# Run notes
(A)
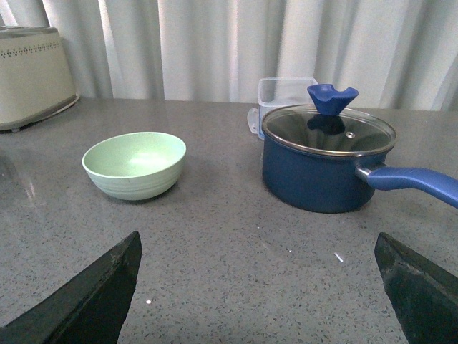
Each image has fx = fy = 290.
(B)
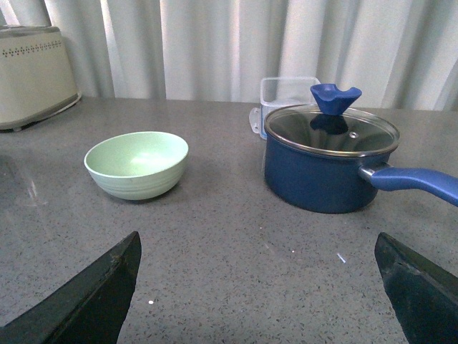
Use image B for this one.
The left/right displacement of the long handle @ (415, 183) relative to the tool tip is 0.162 m right.
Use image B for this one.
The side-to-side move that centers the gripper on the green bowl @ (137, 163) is 0.151 m left.
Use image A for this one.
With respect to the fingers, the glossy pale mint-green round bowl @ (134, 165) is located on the left.
